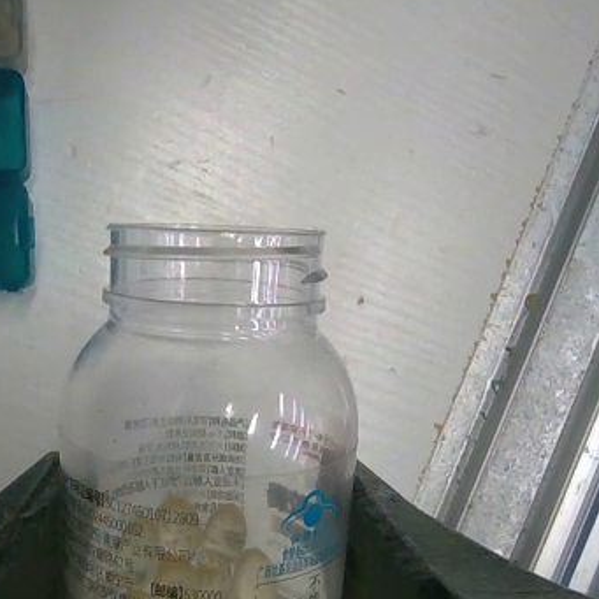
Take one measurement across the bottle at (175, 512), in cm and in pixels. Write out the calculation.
True span: about 4.5 cm
Edges: (65, 512), (348, 512)
Span in pixels = 348 - 65 = 283 px
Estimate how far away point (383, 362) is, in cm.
21.3
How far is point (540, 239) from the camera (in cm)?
22.0
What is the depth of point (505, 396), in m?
0.22
